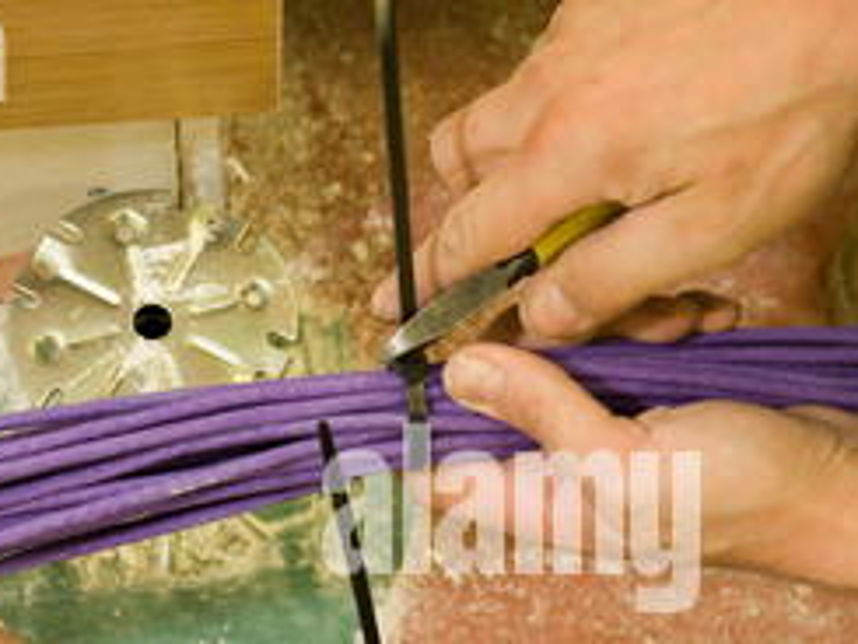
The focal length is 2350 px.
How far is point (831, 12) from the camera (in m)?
0.872
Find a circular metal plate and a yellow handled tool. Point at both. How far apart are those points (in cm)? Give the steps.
Circular metal plate: at (148, 302), depth: about 98.0 cm
Yellow handled tool: at (495, 281), depth: about 87.1 cm
Offset in the image plane: about 14.5 cm
Depth offset = 98.0 - 87.1 = 10.9 cm
Total distance = sqrt(offset in the image plane^2 + depth offset^2) = sqrt(14.5^2 + 10.9^2) = 18.1 cm
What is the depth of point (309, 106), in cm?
104.7
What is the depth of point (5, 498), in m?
0.893
